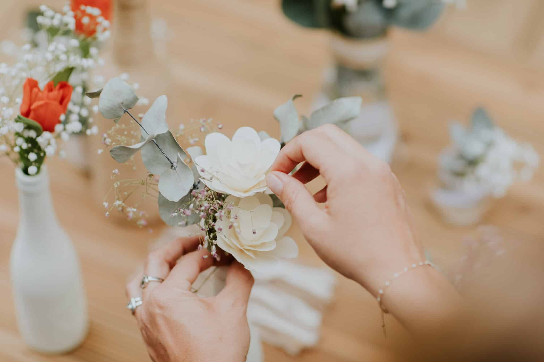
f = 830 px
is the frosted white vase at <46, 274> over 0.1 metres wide no
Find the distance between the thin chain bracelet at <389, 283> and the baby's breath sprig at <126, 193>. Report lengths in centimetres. Just about 23.2 centimetres.
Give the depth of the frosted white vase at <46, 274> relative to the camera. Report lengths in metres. I'd estimate 0.824 metres.
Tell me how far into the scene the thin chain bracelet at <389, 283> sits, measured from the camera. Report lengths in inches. Roughly 26.6 inches from the viewpoint.
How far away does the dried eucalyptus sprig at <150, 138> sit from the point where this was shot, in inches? Approximately 26.3 inches.
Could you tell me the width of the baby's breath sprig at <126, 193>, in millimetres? Looks like 55 millimetres.
